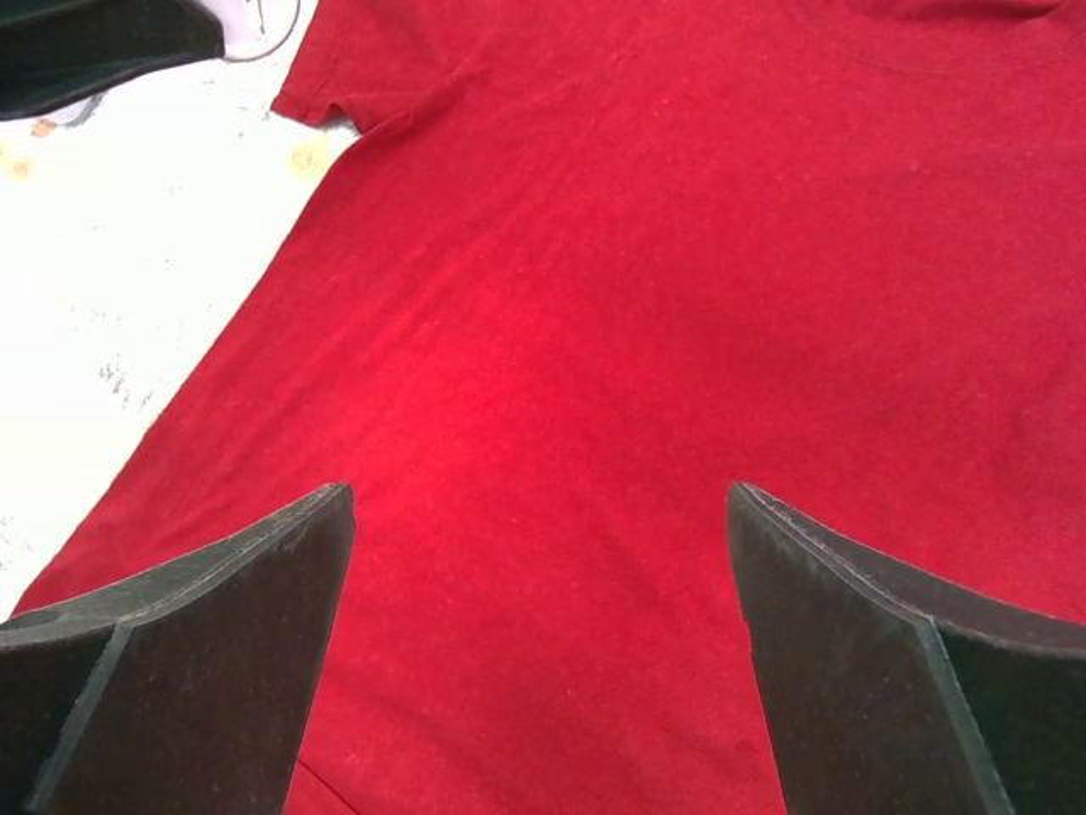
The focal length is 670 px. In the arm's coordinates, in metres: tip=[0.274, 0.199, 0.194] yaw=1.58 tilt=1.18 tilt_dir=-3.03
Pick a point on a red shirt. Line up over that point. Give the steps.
Red shirt: at (635, 255)
Going straight down, the gripper lands at: (628, 563)
Error right in the picture ≈ 0.009 m
Error up in the picture ≈ 0.159 m
Picture right, in the arm's axes = (cos(yaw), sin(yaw)) = (cos(1.58), sin(1.58)) = (-0.009, 1.000)
Picture up, in the arm's axes = (-sin(yaw), cos(yaw)) = (-1.000, -0.009)
Move = error right * picture right + error up * picture up = 0.009 * (-0.009, 1.000) + 0.159 * (-1.000, -0.009) = (-0.159, 0.008) m
Goal = tip + move = (0.274, 0.199) + (-0.159, 0.008) = (0.115, 0.207) m
Distance to move = sqrt((-0.159)^2 + 0.008^2) = 0.159 m
Lined up before the move (within 0.02 m)? 0.159 >= 0.02, so no
